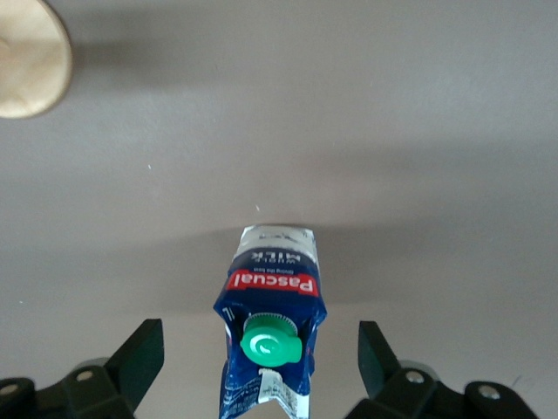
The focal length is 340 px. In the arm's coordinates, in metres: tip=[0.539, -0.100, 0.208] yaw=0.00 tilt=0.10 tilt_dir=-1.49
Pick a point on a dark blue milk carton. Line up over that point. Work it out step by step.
Dark blue milk carton: at (270, 305)
Where the gripper would land: (263, 307)
Offset right in the image ≈ 0.004 m
Offset up in the image ≈ 0.001 m
Image right, in the arm's axes = (cos(yaw), sin(yaw)) = (cos(0.00), sin(0.00)) = (1.000, 0.000)
Image up, in the arm's axes = (-sin(yaw), cos(yaw)) = (0.000, 1.000)
Move = offset right × image right + offset up × image up = 0.004 × (1.000, 0.000) + 0.001 × (0.000, 1.000) = (0.004, 0.001) m
Goal = tip + move = (0.539, -0.100) + (0.004, 0.001) = (0.543, -0.099) m
Length of the move = √(0.004² + 0.001²) = 0.004 m
Lined up before moving (within 0.02 m)? 0.004 < 0.02, so yes
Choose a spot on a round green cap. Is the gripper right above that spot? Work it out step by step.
Round green cap: at (270, 342)
Where the gripper would land: (263, 307)
Offset right in the image ≈ 0.004 m
Offset up in the image ≈ -0.016 m
Image right, in the arm's axes = (cos(yaw), sin(yaw)) = (cos(0.00), sin(0.00)) = (1.000, 0.000)
Image up, in the arm's axes = (-sin(yaw), cos(yaw)) = (0.000, 1.000)
Move = offset right × image right + offset up × image up = 0.004 × (1.000, 0.000) + (-0.016) × (0.000, 1.000) = (0.004, -0.016) m
Goal = tip + move = (0.539, -0.100) + (0.004, -0.016) = (0.543, -0.116) m
Length of the move = √(0.004² + (-0.016)²) = 0.016 m
Lined up (within 0.02 m)? 0.016 < 0.02, so yes
